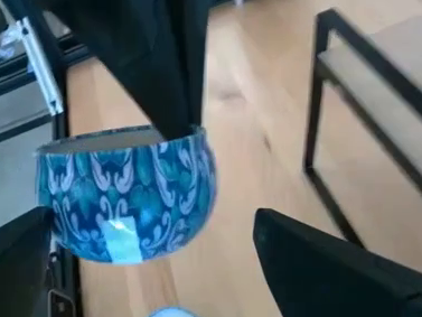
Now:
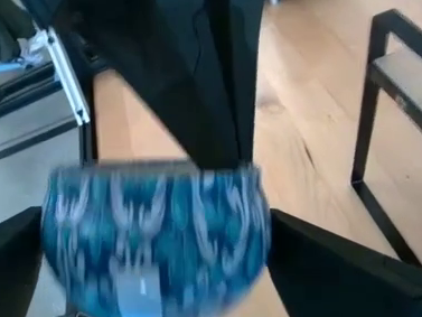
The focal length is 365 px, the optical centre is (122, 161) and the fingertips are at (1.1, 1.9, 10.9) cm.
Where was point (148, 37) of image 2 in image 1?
[117, 17]
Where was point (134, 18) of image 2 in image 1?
[107, 0]
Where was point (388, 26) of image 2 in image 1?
[330, 23]
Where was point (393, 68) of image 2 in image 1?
[335, 61]
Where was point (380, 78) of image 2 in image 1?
[323, 70]
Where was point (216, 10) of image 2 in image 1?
out of view
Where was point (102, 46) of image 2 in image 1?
[77, 26]
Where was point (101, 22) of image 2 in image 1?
[78, 4]
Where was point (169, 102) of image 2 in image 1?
[134, 74]
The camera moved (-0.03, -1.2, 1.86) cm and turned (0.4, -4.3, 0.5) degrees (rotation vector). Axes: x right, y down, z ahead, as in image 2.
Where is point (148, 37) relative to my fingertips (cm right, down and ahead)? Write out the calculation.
Same point in image 1: (117, 17)
Lens distortion: small
Without the rotation = (117, 17) rotated by (-0.4, 4.3, -0.5) degrees = (143, 20)
Shift in y = 20 - 37 = -17 px
Pixels from centre = 20 - 161 = -141 px
Depth = (focal length × move down - pixels from centre × move ahead) / shift = (365 × (-1.2) - (-141) × 1.86) / (-17) = (-438 - (-262.26)) / (-17) = -175.74 / (-17) = 10.3 cm
Right of the camera = (x - centre x) × depth / focal length = (148 - 122) × 10.3 / 365 = 0.7 cm
Down from the camera = (y - centre y) × depth / focal length = (37 - 161) × 10.3 / 365 = -3.5 cm
From the fingertips = (right, down, depth) - fingertips = (0.7, -3.5, 10.3) - (1.1, 1.9, 10.9) = (-0.4, -5.4, -0.6) cm
Would the fingertips close on that exact spot? no
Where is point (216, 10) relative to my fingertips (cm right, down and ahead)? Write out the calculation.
Same point in image 1: out of view, so can't triangulate
Estimated depth ≈ 11.0 cm
Right of the camera = (x - centre x) × depth / focal length = (216 - 122) × 11.0 / 365 = 2.8 cm
Down from the camera = (y - centre y) × depth / focal length = (10 - 161) × 11.0 / 365 = -4.6 cm
From the fingertips = (right, down, depth) - fingertips = (2.8, -4.6, 11.0) - (1.1, 1.9, 10.9) = (1.7, -6.5, 0.1) cm
Would the fingertips close on that exact spot? no
